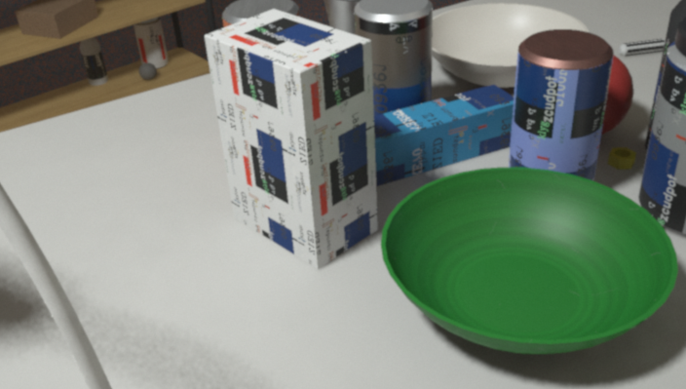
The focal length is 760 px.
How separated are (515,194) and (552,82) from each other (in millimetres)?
84

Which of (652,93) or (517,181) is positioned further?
(652,93)

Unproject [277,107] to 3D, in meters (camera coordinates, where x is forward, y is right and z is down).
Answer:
(0.494, -0.043, -0.056)

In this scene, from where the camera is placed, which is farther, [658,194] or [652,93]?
[652,93]

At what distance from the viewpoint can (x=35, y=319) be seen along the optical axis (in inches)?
20.35

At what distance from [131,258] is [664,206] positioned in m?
0.392

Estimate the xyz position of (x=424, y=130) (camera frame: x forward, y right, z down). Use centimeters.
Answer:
(62.3, 6.6, -5.2)

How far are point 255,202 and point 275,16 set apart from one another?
13.7 cm

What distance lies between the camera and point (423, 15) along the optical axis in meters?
0.626

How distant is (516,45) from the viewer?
836 mm

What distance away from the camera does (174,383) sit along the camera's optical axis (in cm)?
46.2

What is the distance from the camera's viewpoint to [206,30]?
2607 millimetres

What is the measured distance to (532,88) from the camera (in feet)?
1.799

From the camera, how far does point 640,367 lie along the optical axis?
0.455 metres

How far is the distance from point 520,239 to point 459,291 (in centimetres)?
7.1

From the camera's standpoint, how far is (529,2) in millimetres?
966

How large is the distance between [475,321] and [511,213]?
0.104m

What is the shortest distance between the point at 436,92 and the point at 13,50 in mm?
1149

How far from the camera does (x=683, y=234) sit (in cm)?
55.4

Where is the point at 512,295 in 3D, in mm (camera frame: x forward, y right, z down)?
(507, 112, 67)
